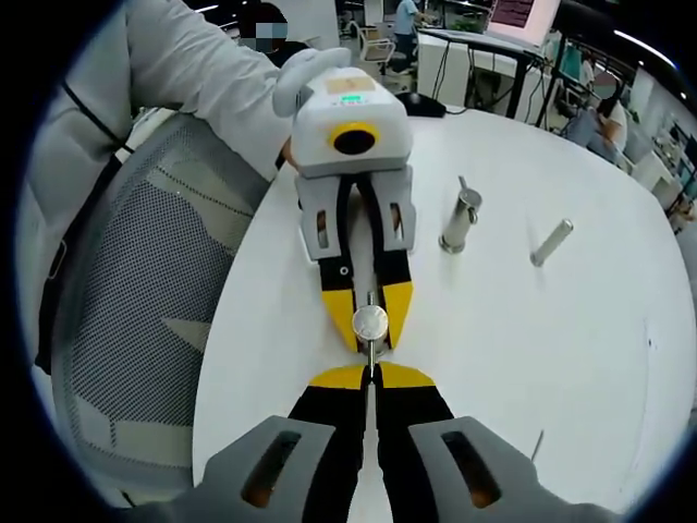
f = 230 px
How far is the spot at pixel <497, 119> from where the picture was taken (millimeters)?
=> Looks like 345 mm.
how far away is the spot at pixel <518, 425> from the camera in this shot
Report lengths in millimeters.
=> 122 mm or so.
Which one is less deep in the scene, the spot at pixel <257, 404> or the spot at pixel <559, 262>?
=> That would be the spot at pixel <257, 404>.
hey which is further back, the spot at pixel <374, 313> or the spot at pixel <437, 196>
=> The spot at pixel <437, 196> is more distant.
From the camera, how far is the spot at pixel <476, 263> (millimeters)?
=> I'd estimate 199 mm.
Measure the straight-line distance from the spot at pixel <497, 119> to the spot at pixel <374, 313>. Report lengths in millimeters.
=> About 479 mm apart.
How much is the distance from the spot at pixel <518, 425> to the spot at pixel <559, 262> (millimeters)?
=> ~178 mm
